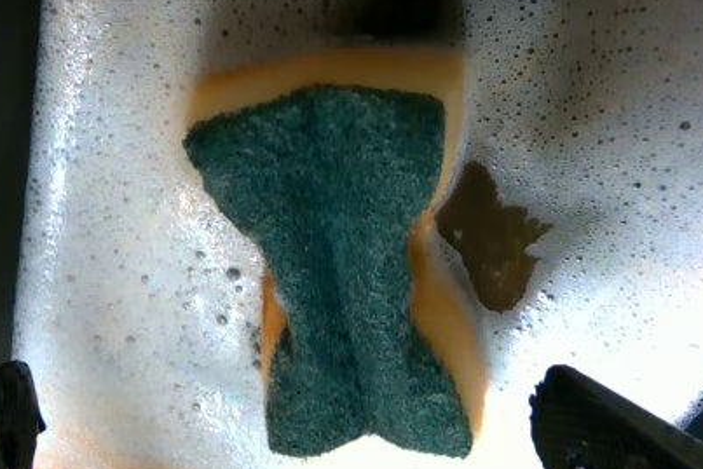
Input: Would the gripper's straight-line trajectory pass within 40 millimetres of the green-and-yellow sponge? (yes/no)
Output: Yes.
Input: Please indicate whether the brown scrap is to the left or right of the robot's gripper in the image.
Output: Right.
